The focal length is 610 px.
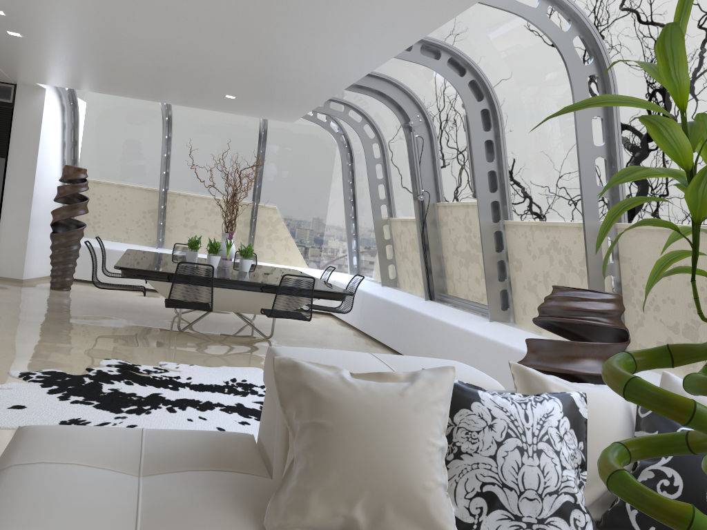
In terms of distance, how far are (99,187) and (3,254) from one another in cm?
191

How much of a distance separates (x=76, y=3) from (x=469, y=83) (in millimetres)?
3501

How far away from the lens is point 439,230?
744 centimetres

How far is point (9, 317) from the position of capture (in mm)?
6506

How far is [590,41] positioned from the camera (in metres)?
4.39

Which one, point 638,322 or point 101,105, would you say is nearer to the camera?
point 638,322

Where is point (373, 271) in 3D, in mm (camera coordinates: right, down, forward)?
(329, 110, 10252)

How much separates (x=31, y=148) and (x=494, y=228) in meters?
6.98

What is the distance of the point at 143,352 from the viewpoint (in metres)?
5.77

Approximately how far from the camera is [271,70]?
6.15m

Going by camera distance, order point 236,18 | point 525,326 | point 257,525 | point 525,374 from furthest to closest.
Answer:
point 525,326 → point 236,18 → point 525,374 → point 257,525

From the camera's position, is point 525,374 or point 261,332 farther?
point 261,332

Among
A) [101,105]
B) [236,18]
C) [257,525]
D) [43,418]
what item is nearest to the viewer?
[257,525]

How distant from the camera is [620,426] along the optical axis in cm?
221

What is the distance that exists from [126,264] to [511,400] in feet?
16.7

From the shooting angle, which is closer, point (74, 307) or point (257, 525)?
point (257, 525)

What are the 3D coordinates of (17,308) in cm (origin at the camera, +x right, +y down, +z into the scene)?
(-390, 50, 712)

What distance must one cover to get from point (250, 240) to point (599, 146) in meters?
6.97

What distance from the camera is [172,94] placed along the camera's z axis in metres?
8.11

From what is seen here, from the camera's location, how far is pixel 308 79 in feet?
20.6

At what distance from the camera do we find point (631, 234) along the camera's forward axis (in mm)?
4414

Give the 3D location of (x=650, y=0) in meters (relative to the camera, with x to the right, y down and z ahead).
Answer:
(1.85, -1.64, 3.80)

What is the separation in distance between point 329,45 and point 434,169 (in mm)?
2647
